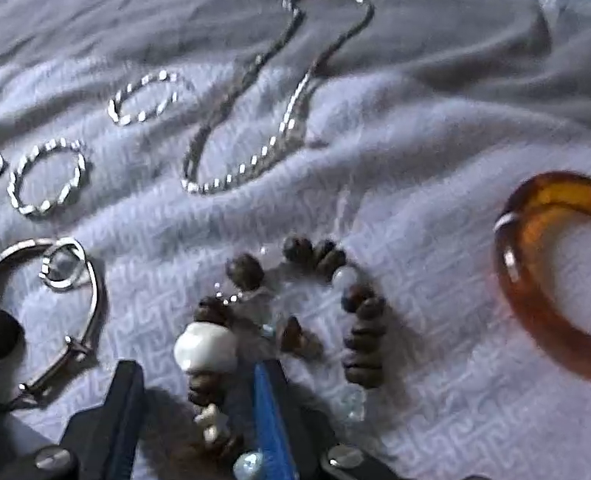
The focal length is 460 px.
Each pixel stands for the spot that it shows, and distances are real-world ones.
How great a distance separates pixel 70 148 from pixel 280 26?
0.13 m

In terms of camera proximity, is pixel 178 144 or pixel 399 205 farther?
pixel 178 144

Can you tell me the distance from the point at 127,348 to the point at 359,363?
68mm

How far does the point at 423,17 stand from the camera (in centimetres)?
23.6

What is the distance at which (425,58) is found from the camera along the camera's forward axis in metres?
0.21

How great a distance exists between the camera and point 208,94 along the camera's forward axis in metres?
0.20

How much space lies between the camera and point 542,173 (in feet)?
0.51

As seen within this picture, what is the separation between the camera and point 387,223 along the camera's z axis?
15.0 centimetres

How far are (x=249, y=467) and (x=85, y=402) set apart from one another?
5.3 cm

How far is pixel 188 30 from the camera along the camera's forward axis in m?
0.24

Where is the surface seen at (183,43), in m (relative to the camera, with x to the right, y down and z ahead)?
(-0.058, -0.109, 0.228)

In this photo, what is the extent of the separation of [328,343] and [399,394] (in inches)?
0.98

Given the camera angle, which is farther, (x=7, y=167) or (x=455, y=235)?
(x=7, y=167)

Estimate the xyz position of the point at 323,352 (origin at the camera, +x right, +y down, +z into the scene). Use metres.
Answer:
(0.008, 0.031, 0.124)

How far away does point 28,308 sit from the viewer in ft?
0.45

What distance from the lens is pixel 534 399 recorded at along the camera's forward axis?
0.11 m

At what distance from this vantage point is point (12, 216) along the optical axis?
0.16 meters

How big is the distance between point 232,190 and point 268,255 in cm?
3.2

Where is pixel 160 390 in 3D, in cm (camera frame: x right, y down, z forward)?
(-3.7, 4.3, 11.8)

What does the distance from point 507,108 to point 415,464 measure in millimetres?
154

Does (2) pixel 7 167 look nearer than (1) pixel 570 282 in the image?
No

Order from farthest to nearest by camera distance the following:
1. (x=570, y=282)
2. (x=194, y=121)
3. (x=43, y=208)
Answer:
(x=194, y=121) → (x=43, y=208) → (x=570, y=282)

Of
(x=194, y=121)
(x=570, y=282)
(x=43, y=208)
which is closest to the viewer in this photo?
(x=570, y=282)
